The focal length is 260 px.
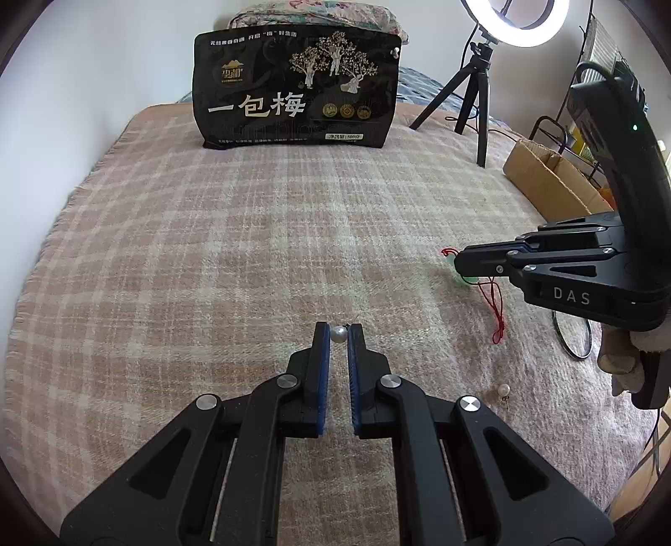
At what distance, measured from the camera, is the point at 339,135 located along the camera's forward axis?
0.284 meters

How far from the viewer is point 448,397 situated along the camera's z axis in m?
0.128

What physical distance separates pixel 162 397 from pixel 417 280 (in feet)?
0.598

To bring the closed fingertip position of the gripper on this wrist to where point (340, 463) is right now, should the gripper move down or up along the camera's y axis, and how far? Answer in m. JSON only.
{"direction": "down", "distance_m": 0.066}

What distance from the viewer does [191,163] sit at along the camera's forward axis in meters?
0.242

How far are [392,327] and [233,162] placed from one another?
22.8cm

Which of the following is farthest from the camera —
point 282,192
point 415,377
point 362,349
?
point 282,192

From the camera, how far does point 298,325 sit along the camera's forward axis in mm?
147

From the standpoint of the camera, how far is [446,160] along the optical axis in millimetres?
312

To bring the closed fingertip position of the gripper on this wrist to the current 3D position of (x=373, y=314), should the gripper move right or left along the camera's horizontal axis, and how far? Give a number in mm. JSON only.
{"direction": "right", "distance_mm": 23}

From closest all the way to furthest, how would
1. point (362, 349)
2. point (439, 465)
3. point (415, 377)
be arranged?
1. point (439, 465)
2. point (362, 349)
3. point (415, 377)

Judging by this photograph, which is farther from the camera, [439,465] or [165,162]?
[165,162]

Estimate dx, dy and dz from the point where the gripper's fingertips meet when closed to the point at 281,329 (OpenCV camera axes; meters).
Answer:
(-0.032, 0.002, 0.014)

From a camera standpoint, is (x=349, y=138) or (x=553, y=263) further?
(x=349, y=138)

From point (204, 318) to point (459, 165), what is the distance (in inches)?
13.71

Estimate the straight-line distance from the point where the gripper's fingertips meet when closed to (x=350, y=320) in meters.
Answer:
0.025

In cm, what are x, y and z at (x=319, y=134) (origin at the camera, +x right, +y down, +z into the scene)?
(-1.9, -15.5, 28.0)

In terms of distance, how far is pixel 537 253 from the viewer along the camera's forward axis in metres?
0.114

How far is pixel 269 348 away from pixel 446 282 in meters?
0.132

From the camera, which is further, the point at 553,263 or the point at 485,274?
the point at 485,274

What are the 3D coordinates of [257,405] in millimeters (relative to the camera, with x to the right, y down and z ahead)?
(-23, 42, 66)

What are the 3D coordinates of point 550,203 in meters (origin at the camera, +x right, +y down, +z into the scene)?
(0.284, -0.081, 0.248)

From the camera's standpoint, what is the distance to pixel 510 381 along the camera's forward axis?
0.134 metres

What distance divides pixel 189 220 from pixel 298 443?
18.3 centimetres

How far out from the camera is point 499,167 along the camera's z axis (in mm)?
345

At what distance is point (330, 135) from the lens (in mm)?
283

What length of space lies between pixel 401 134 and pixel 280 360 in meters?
0.354
